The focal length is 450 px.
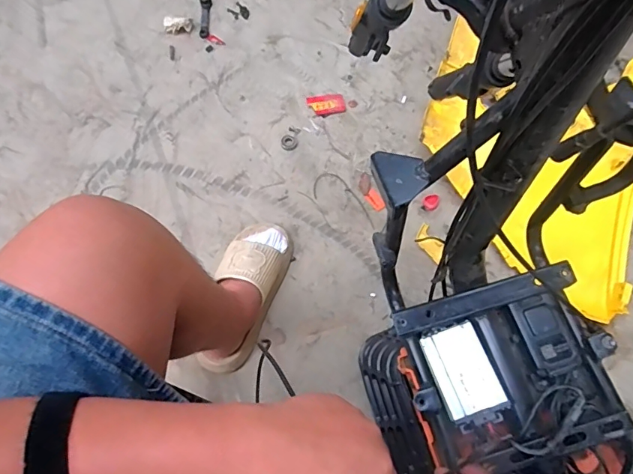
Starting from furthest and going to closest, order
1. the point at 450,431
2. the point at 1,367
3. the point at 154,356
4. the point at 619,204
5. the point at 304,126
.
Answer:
the point at 304,126 → the point at 619,204 → the point at 450,431 → the point at 154,356 → the point at 1,367

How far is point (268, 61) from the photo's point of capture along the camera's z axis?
1.08 meters

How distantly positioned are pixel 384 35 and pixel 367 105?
0.50 m

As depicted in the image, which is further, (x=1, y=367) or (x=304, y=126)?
(x=304, y=126)

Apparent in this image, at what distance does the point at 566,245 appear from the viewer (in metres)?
0.89

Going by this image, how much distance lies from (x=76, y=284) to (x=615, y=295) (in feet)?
2.83

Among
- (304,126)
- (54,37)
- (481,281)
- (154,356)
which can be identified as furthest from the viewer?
(54,37)

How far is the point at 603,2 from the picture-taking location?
0.801 feet

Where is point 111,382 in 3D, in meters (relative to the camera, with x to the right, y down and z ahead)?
(-0.151, 0.108, 0.336)

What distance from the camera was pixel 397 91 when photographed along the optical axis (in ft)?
3.45

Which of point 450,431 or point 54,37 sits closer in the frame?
point 450,431

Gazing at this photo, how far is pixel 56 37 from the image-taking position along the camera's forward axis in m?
1.12

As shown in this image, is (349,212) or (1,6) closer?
(349,212)

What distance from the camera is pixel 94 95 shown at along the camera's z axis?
1.04 m

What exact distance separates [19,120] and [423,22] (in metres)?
0.98

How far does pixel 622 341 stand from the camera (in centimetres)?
82.1

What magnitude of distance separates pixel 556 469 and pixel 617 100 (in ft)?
1.30

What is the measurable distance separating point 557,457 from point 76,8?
4.592 ft

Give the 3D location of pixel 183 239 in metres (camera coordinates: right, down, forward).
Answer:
(-0.265, 0.004, 0.903)

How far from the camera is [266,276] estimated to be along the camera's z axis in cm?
81.3

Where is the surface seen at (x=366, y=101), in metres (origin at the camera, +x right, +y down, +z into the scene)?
(0.116, -0.314, 1.036)

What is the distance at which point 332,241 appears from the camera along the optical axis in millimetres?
902

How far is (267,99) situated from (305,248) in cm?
37.8
